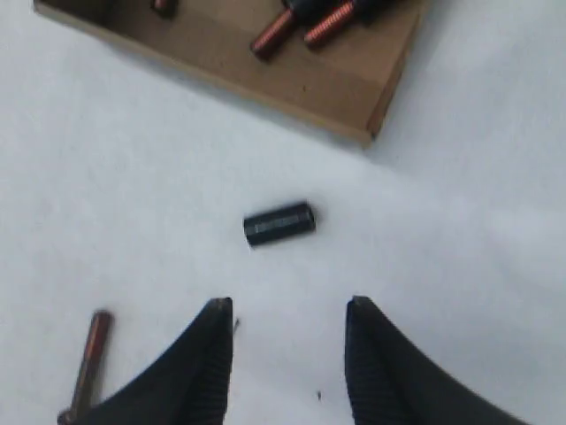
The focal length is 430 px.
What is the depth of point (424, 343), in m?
0.23
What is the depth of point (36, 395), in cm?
25.5
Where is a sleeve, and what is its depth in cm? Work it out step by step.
Pixel: (280, 223)
Endpoints: (244, 233), (314, 214)
Apparent span = √((314 - 244)² + (233 - 214)²) = 73 px
Physical span ≈ 3.7 cm
Distance from the camera = focal length · physical span / apparent span = 430 · 3.7 / 73 = 21.8 cm
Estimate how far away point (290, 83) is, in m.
0.22
